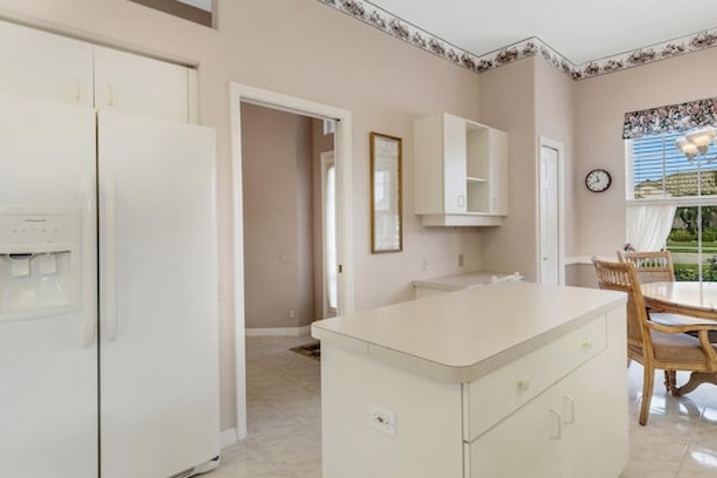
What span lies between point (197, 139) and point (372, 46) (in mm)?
1876

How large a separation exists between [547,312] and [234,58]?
225cm

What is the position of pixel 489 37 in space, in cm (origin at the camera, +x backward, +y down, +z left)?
(-383, -193, -126)

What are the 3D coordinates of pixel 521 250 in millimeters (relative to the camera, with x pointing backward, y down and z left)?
(-4017, 112, -1618)

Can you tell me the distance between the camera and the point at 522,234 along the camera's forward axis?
13.2 feet

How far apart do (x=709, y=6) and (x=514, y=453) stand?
4025mm

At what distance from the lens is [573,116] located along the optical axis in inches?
178

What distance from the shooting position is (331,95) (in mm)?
3059

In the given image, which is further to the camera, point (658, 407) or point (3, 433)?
point (658, 407)

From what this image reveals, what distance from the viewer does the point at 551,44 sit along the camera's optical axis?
12.9 ft

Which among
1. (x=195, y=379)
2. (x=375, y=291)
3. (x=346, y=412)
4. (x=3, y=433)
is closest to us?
(x=346, y=412)

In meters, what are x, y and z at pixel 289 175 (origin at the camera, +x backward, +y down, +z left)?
(-5.01, -0.78, 0.82)

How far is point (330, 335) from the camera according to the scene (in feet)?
4.67

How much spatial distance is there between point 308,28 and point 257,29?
0.43m

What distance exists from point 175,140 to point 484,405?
1.81 m

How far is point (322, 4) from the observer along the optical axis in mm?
3003

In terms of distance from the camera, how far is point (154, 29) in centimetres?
219

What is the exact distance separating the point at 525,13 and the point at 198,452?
3.91 meters

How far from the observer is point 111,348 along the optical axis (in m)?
1.93

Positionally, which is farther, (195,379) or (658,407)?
(658,407)

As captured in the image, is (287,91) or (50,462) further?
(287,91)

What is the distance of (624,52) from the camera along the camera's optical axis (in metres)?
4.09

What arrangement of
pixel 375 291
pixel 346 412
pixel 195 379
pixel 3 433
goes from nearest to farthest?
pixel 346 412 < pixel 3 433 < pixel 195 379 < pixel 375 291
